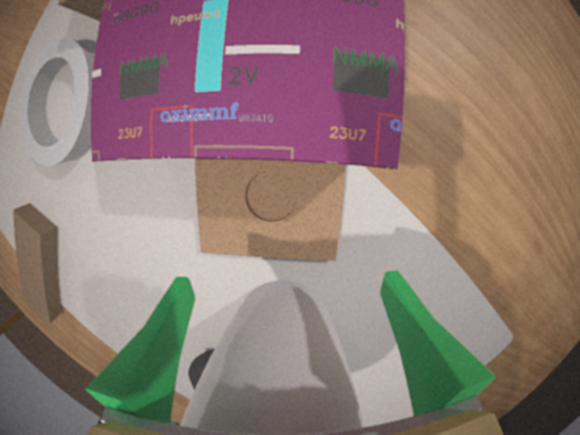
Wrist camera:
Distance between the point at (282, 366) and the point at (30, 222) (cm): 27
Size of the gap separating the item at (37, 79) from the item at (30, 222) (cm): 7
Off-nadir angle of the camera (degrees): 19
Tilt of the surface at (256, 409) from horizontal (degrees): 89
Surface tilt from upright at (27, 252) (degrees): 90
